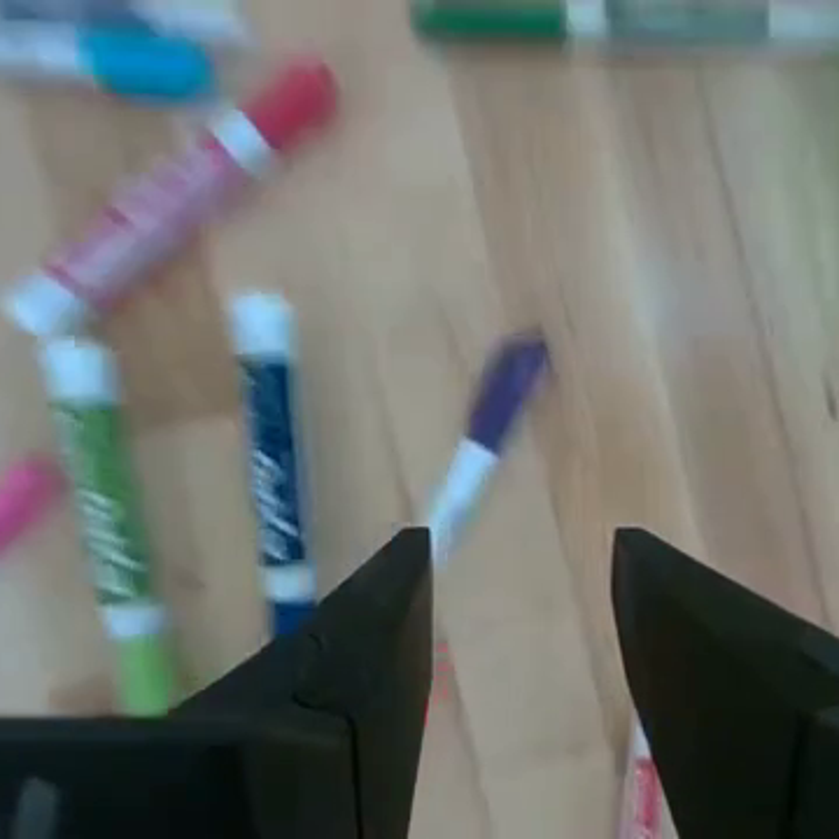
Is it true that advancing the gripper 70 millimetres would make its fingertips overshoot the blue marker at (269, 455)? Answer: No.
Quick check: is the blue marker at (269, 455) left or right of the hand in the frame? Answer: Left.
Look at the blue marker at (269, 455): is the purple-capped marker at (483, 432) to its left or its right in the photo? Answer: Right.
